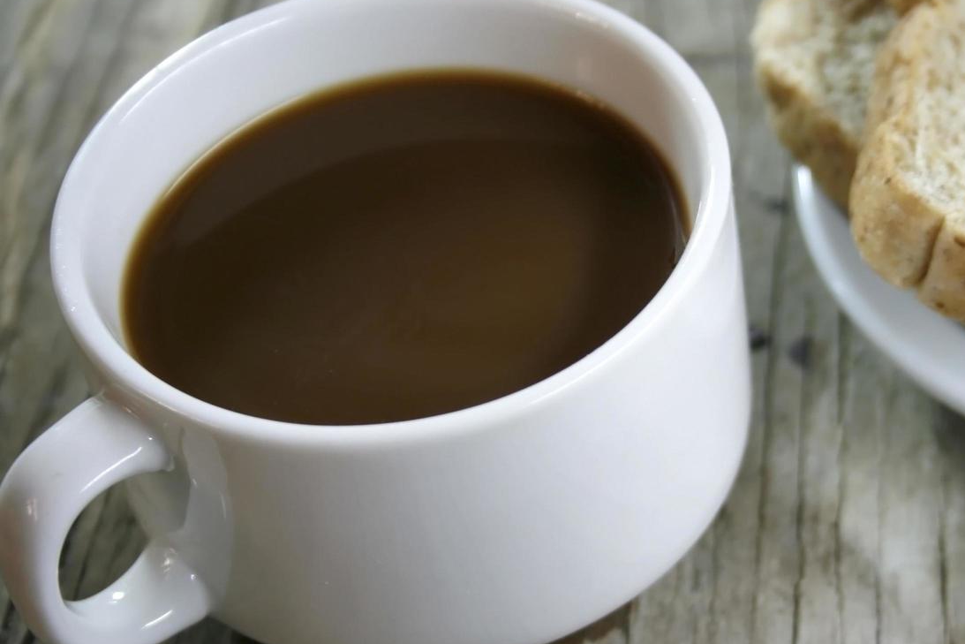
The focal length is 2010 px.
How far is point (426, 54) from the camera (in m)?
0.284
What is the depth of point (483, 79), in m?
0.285
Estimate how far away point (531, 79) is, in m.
0.284
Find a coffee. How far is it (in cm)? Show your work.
Position in the image: (402, 248)
Edges: (126, 310), (677, 191)
Apparent span = sqrt((677 - 126)^2 + (310 - 191)^2) = 564 px
True span: about 7.4 cm
Distance = focal length * true span / apparent span = 2010 * 7.4 / 564 = 26.4 cm
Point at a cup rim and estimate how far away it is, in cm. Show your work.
Position in the image: (456, 419)
Edges: (62, 303), (720, 133)
Apparent span = sqrt((720 - 62)^2 + (303 - 133)^2) = 680 px
True span: about 8.3 cm
Distance = focal length * true span / apparent span = 2010 * 8.3 / 680 = 24.5 cm
